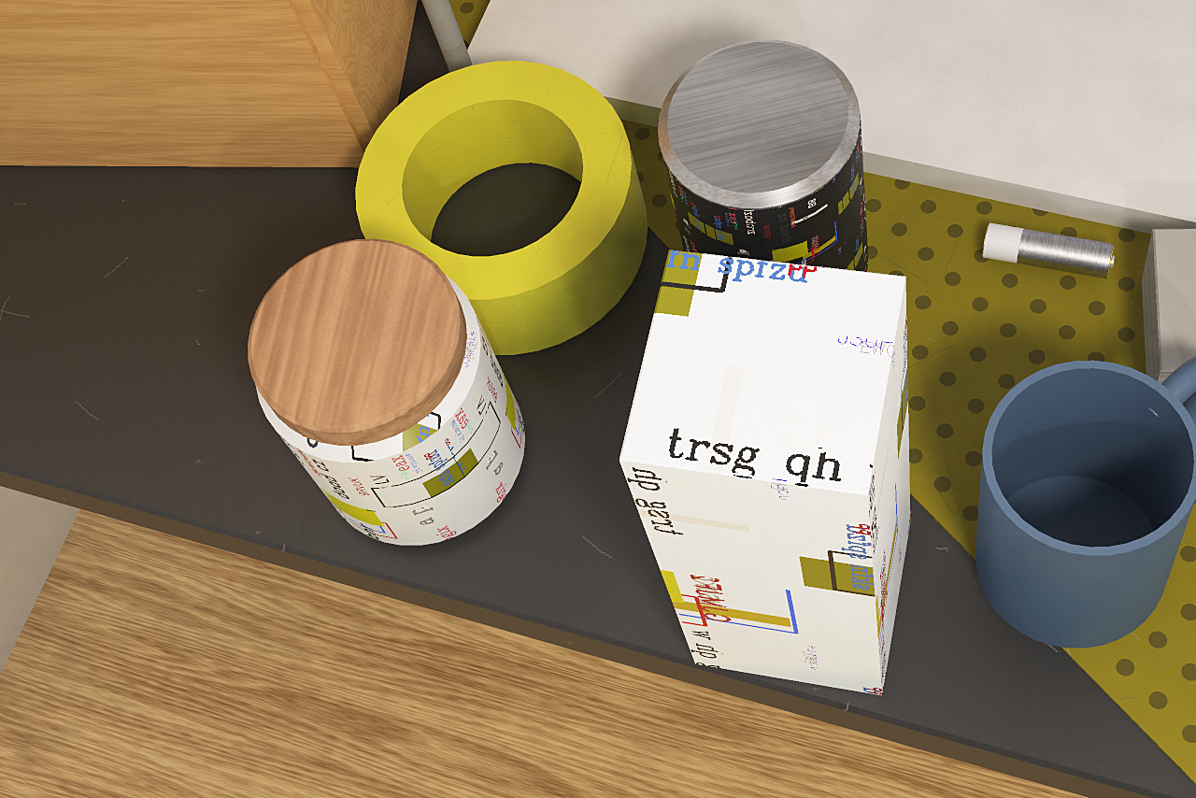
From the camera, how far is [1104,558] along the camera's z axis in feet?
1.891

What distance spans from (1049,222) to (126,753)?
108.7cm

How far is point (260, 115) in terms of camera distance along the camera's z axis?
777 millimetres

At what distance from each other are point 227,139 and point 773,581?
1.176 ft

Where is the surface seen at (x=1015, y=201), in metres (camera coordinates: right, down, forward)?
(0.173, -0.082, 0.742)

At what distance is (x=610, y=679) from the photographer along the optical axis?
1.520 metres

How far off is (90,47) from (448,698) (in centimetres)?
89.2

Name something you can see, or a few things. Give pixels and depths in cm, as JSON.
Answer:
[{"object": "box", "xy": [776, 463], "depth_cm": 50.2}]

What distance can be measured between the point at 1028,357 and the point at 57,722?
1.129 m

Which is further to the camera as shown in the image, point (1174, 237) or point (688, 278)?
point (1174, 237)

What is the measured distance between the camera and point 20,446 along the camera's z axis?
77.3 cm

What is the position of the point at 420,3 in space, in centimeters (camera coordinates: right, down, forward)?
(-8.4, -18.6, 84.5)

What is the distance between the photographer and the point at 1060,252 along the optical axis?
716mm

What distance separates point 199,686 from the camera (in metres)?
1.579

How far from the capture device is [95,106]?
2.576ft

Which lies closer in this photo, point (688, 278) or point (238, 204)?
point (688, 278)

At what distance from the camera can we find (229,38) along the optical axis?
72.8 centimetres
